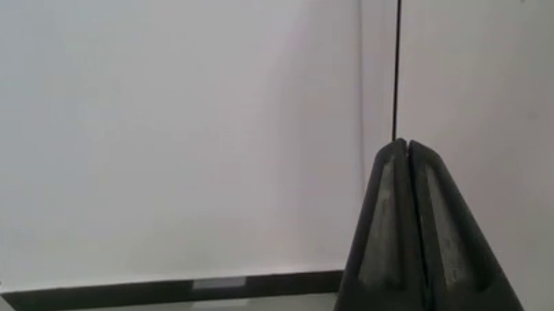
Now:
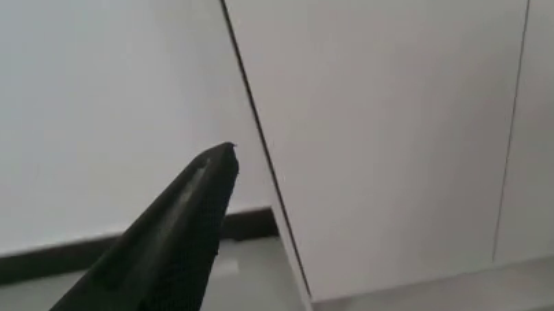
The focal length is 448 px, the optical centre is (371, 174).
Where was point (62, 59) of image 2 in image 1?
[143, 139]
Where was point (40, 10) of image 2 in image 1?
[130, 99]
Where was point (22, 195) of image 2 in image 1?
[90, 242]
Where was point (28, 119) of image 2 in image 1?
[104, 184]
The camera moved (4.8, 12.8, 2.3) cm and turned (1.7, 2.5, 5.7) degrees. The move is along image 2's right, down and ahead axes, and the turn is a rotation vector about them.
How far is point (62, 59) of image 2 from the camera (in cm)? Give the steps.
In image 1: (143, 139)
Lens distortion: small
Without the rotation = (143, 139) rotated by (-1.7, -2.5, -5.7) degrees = (116, 176)
Disparity in y = 176 − 59 = 117 px
Pixels from centre = 176 − 174 = 2 px
Depth = (focal length × move down − pixels from centre × move ahead) / disparity = (448 × 12.8 − 2 × 2.3) / 117 = (5734.4 − 4.6) / 117 = 5729.8 / 117 = 49.0 cm
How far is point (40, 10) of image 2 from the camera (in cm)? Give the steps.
In image 1: (130, 99)
Lens distortion: too large to triangulate
Estimated depth ≈ 45.0 cm
